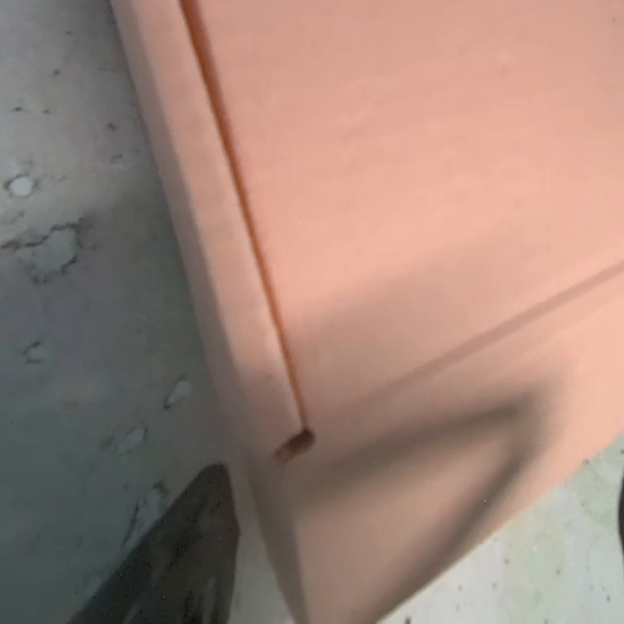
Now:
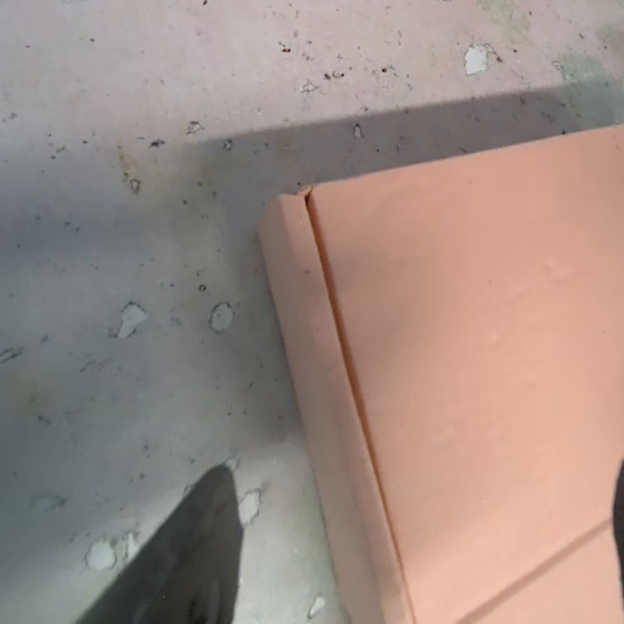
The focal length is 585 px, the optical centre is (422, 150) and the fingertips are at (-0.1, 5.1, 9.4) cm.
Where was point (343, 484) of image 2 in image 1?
[173, 169]
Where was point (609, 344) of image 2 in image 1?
[621, 38]
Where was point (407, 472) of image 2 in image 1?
[287, 161]
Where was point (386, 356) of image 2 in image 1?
out of view
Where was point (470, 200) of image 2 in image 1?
out of view
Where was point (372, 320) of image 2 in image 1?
out of view
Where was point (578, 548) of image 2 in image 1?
[563, 303]
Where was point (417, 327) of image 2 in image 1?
out of view
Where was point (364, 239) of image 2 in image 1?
out of view
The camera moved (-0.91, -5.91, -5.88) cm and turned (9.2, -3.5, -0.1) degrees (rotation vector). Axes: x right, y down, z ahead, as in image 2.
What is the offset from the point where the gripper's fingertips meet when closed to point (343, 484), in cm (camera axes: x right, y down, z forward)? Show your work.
In image 1: (173, 169)
Lens distortion: small, but non-square pixels can throw off triangulation
Depth ≈ 14.2 cm
Right of the camera ≈ -1.9 cm
Down from the camera ≈ 7.5 cm
From the fingertips = (right, down, depth) − fingertips = (-1.9, 7.5, 14.2) − (-0.1, 5.1, 9.4) = (-1.8, 2.4, 4.8) cm
Between the fingers? no
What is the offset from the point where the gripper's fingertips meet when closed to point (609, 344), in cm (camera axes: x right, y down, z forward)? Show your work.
In image 1: (621, 38)
Lens distortion: small, but non-square pixels can throw off triangulation
Depth ≈ 17.7 cm
Right of the camera ≈ 5.7 cm
Down from the camera ≈ 5.5 cm
From the fingertips = (right, down, depth) − fingertips = (5.7, 5.5, 17.7) − (-0.1, 5.1, 9.4) = (5.8, 0.4, 8.3) cm
Between the fingers? no
